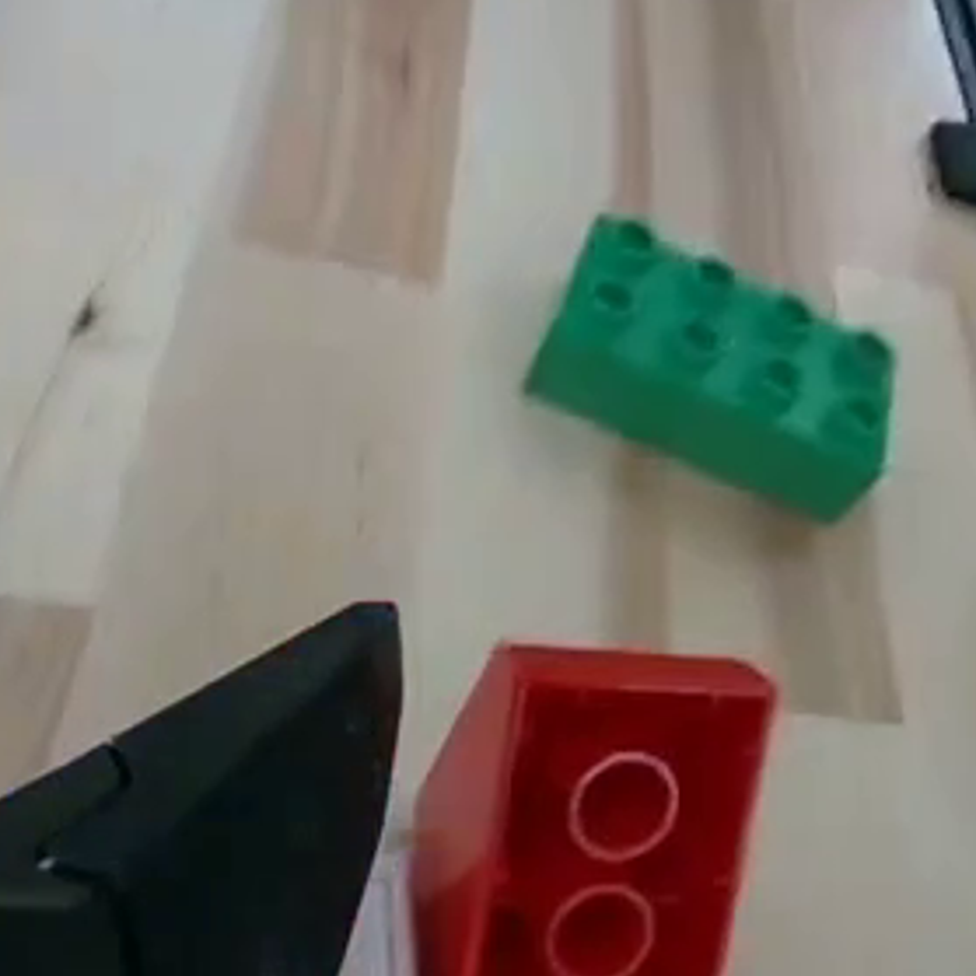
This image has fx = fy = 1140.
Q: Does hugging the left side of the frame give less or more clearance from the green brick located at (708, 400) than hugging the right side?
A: more
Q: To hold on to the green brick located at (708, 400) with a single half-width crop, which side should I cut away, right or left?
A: left
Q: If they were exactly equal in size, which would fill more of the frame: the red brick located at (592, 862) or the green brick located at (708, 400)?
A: the red brick
